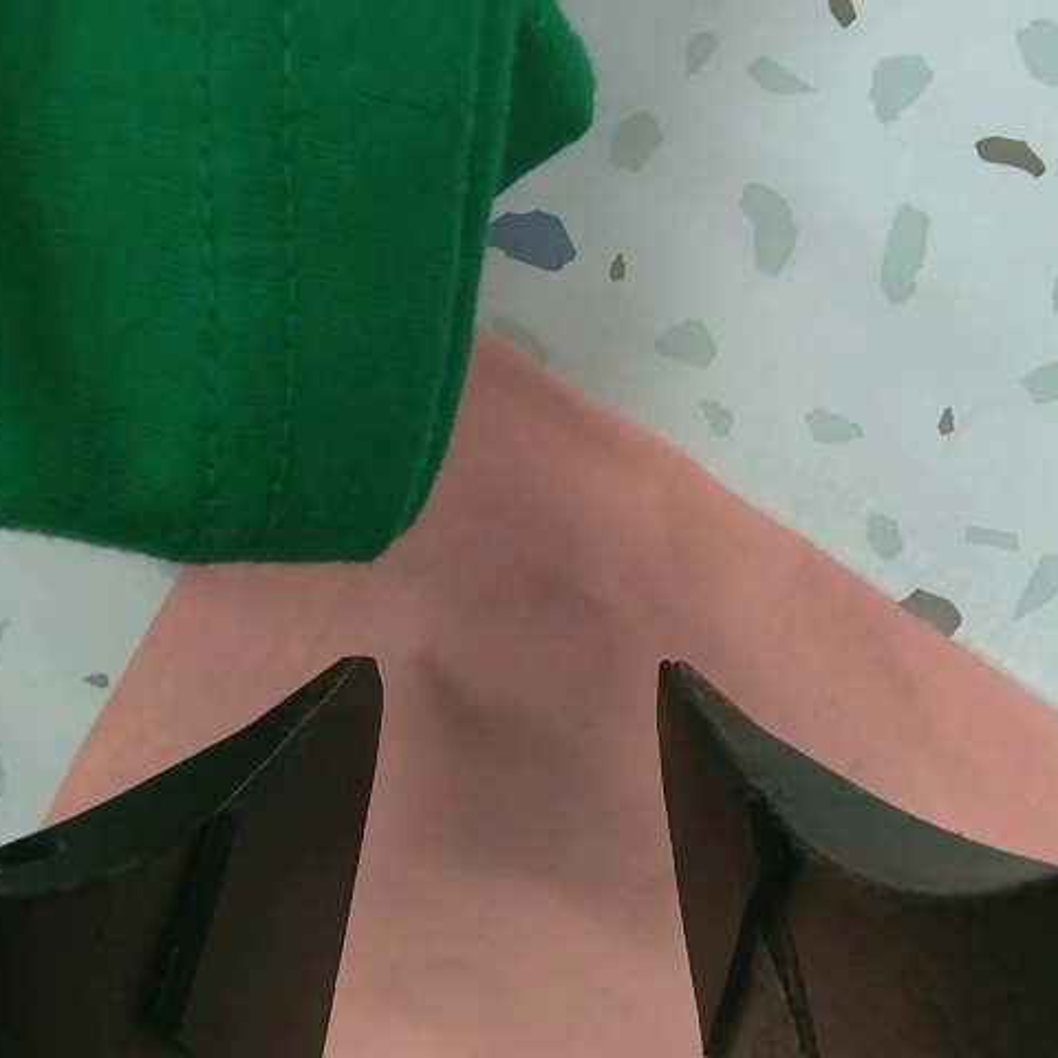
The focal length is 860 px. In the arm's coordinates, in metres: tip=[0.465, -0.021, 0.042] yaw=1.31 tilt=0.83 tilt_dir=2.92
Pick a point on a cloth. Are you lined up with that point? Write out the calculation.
Cloth: at (576, 556)
Spot straight below the gripper: (526, 654)
Gap right in the picture ~ 0.010 m
Gap up in the picture ~ 0.020 m
Picture right, in the arm's axes = (cos(yaw), sin(yaw)) = (cos(1.31), sin(1.31)) = (0.258, 0.966)
Picture up, in the arm's axes = (-sin(yaw), cos(yaw)) = (-0.966, 0.258)
Move = gap right * picture right + gap up * picture up = 0.010 * (0.258, 0.966) + 0.020 * (-0.966, 0.258) = (-0.017, 0.015) m
New position = tip + move = (0.465, -0.021) + (-0.017, 0.015) = (0.448, -0.006) m
Length of the move = sqrt((-0.017)**2 + 0.015**2) = 0.023 m
Lined up (within 0.02 m)? 0.023 >= 0.02, so no
